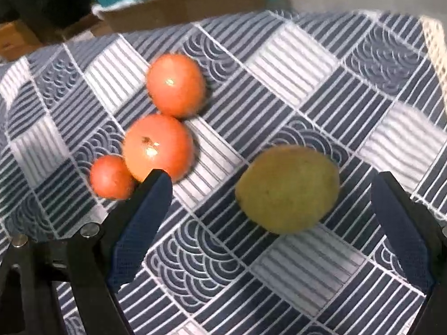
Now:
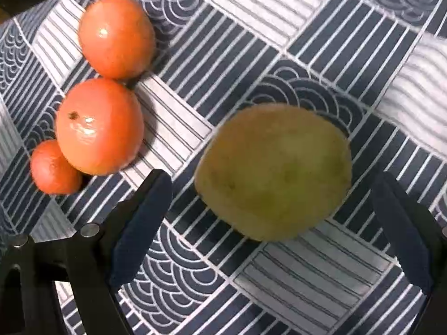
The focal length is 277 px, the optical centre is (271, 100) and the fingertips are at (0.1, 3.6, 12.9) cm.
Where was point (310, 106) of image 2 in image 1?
[313, 149]
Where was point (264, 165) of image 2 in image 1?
[285, 181]
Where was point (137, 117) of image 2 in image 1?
[190, 146]
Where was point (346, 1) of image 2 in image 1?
[343, 75]
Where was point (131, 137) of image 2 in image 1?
[184, 160]
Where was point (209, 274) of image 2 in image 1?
[233, 264]
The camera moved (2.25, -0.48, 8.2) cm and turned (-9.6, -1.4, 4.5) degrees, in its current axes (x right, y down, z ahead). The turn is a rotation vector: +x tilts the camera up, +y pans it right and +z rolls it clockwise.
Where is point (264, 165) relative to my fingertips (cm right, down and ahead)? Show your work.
In image 1: (285, 181)
Lens distortion: too large to triangulate
Depth by eye ≈ 11.2 cm
Right of the camera = (x − centre x) × depth / focal length = (264 − 271) × 11.2 / 277 = -0.3 cm
Down from the camera = (y − centre y) × depth / focal length = (165 − 100) × 11.2 / 277 = 2.6 cm
From the fingertips = (right, down, depth) − fingertips = (-0.3, 2.6, 11.2) − (0.1, 3.6, 12.9) = (-0.4, -1.0, -1.7) cm
Is that point where the fingertips would close? maybe
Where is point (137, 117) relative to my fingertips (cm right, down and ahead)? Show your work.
In image 1: (190, 146)
Lens distortion: too large to triangulate
Depth by eye ≈ 16.5 cm
Right of the camera ≈ -8.7 cm
Down from the camera ≈ 1.1 cm
From the fingertips = (right, down, depth) − fingertips = (-8.7, 1.1, 16.5) − (0.1, 3.6, 12.9) = (-8.8, -2.5, 3.6) cm
Is that point where the fingertips would close? no
